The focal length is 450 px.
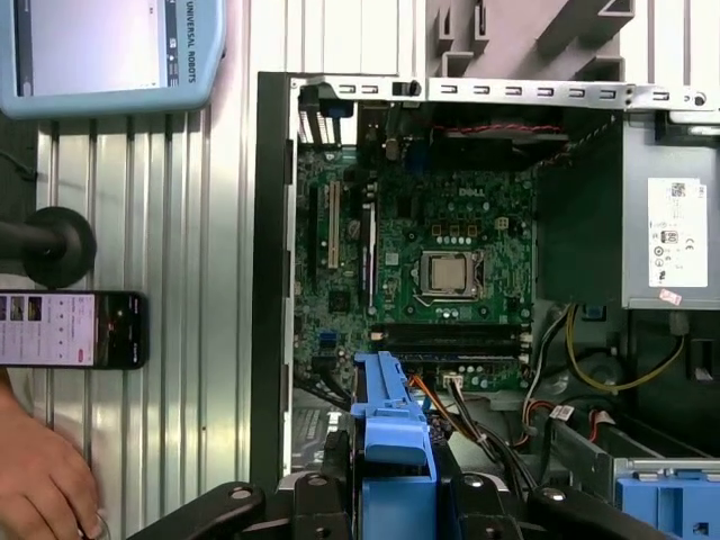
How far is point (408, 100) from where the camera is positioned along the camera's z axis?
299 millimetres

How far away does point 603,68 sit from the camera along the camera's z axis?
43.8 centimetres

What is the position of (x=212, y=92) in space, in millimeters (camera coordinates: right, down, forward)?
(-147, -181, 439)

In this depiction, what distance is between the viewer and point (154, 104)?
43.1 cm

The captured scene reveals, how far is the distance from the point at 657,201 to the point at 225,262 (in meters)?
0.38

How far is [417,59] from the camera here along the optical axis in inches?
18.54

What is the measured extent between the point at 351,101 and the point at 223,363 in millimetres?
297

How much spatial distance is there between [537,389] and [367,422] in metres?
0.37

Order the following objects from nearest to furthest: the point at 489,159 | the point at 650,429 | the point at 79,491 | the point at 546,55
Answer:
the point at 489,159, the point at 650,429, the point at 79,491, the point at 546,55

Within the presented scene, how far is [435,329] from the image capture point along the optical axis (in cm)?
44.5

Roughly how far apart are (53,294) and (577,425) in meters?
0.53

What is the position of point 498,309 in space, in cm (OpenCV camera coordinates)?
(14.1, 3.5, 45.3)

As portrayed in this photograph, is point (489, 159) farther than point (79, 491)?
No

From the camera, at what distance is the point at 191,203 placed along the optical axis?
464 mm

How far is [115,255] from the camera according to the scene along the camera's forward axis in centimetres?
46.3

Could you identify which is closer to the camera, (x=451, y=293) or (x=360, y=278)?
(x=360, y=278)

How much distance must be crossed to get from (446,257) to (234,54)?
1.010 ft

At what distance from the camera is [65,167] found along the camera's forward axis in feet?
1.52

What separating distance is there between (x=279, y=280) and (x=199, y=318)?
0.21m

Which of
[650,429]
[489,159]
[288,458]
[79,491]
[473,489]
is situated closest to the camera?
[473,489]

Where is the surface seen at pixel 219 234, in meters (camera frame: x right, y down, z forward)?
(-0.146, -0.042, 0.463)

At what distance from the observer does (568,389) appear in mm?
453

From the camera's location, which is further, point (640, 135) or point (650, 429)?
point (650, 429)
